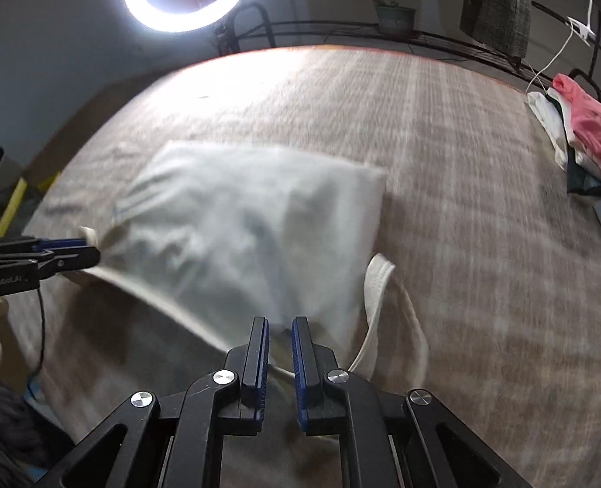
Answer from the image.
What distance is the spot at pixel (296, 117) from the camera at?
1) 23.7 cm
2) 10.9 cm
1)
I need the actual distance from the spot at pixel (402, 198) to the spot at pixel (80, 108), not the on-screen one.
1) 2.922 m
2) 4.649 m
1)
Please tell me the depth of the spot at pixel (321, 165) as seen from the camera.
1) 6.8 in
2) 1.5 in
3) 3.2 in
1)
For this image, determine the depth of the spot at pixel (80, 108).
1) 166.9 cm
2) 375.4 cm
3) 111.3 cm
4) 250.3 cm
1)
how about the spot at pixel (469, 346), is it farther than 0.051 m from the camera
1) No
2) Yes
2)
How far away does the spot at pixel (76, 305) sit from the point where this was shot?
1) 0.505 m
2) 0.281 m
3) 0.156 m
3)
